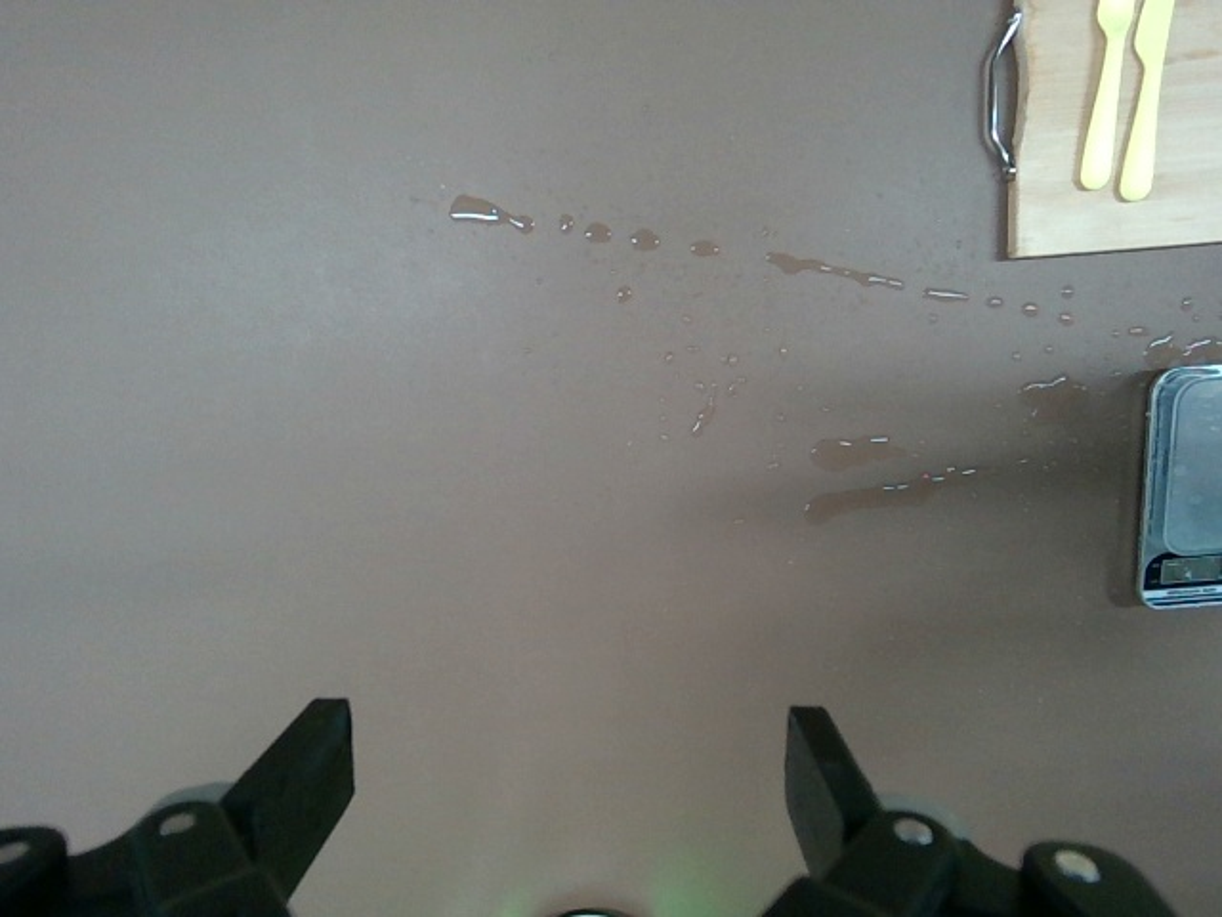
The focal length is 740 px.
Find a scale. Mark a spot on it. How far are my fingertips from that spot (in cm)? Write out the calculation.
Where the fingertips would meet: pixel (570, 746), depth ≈ 16.4 cm
Scale: pixel (1180, 501), depth ≈ 58.3 cm
Forward = object depth - fingertip depth = 58.3 - 16.4 = 41.9 cm
Right of the fingertips ≈ 45.9 cm
Down from the fingertips ≈ -3.5 cm
Distance = sqrt(forward^2 + right^2 + down^2) = sqrt(41.9^2 + 45.9^2 + (-3.5)^2) = 62.2 cm
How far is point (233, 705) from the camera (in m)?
0.646
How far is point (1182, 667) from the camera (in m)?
0.654
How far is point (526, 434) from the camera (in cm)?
60.3
